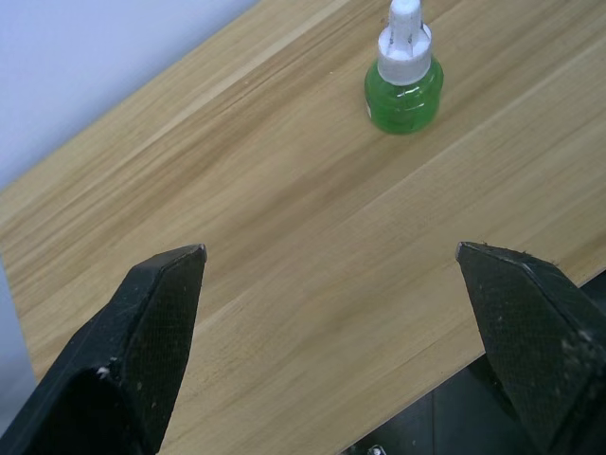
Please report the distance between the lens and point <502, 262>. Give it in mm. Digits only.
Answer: 82
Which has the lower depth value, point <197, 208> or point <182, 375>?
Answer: point <182, 375>
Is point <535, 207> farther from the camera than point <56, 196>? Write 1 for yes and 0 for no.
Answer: 0
